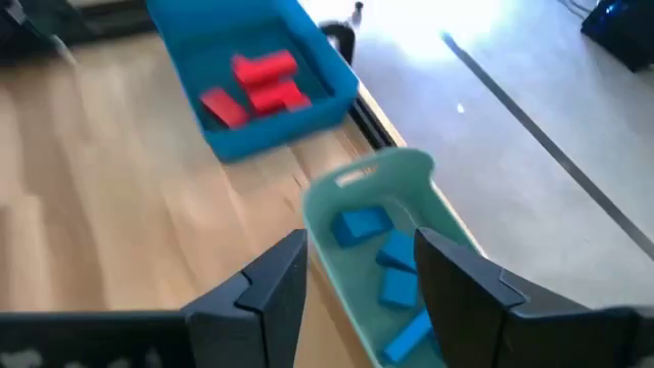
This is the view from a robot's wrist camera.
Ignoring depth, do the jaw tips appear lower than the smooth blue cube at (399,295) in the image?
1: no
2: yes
1
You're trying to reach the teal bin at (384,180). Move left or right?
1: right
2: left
1
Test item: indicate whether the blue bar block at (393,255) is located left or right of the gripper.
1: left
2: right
2
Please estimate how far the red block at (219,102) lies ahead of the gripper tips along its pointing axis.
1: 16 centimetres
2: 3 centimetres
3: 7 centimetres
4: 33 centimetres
4
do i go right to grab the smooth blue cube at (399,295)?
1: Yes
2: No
1
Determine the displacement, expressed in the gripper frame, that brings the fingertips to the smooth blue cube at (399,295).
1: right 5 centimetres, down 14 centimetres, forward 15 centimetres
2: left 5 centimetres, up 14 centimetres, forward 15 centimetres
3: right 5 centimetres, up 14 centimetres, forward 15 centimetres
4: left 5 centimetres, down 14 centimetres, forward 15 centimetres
1
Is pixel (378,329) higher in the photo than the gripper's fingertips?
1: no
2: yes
1
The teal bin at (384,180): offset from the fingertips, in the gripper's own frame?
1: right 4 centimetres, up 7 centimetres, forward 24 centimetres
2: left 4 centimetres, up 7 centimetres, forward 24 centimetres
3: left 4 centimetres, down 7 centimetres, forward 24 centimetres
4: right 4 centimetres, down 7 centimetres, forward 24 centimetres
4
